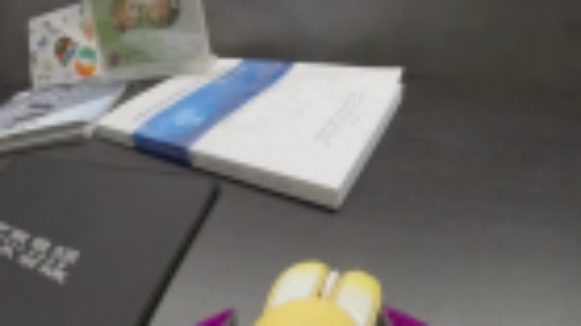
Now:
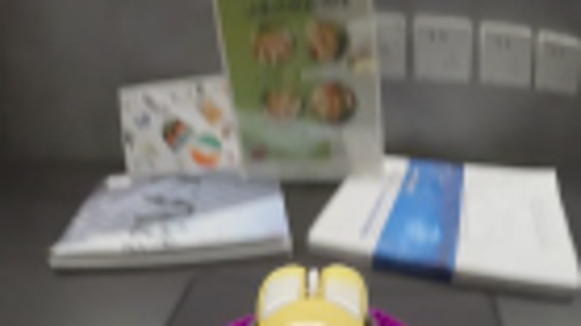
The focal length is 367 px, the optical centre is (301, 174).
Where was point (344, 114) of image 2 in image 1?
[171, 16]
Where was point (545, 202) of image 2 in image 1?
[368, 99]
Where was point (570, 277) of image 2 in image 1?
[333, 177]
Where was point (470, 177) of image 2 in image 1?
[295, 72]
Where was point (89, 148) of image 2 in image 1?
[19, 72]
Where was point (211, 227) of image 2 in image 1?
[49, 121]
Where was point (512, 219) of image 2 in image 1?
[305, 110]
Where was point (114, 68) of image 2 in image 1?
[32, 3]
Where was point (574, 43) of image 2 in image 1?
out of view
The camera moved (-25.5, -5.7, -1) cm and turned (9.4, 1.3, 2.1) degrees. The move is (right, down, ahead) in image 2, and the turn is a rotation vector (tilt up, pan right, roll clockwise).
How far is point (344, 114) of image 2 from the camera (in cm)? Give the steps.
Match in image 1: (171, 16)
Lens distortion: too large to triangulate
Depth by eye ≈ 48.6 cm
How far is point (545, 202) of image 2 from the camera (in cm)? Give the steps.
Match in image 1: (368, 99)
Lens distortion: too large to triangulate
Depth by eye ≈ 39.9 cm
